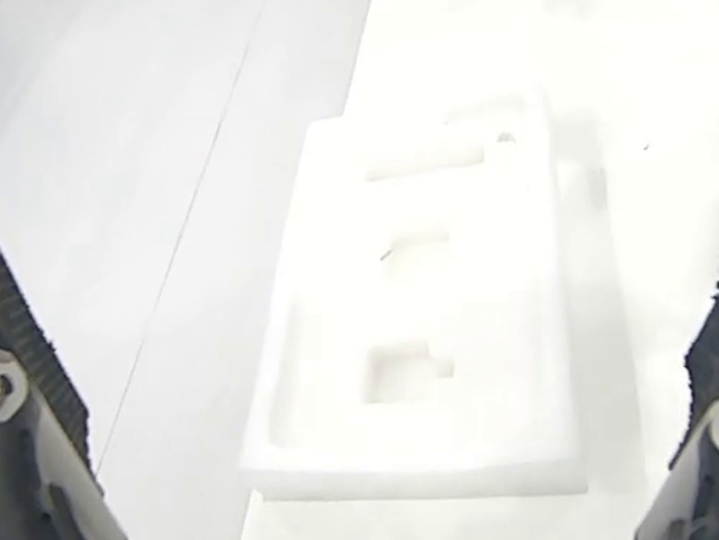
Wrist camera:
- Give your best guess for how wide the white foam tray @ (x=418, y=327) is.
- I'd say 19.9 centimetres.
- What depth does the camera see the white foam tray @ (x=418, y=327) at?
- It's 44.3 centimetres away.
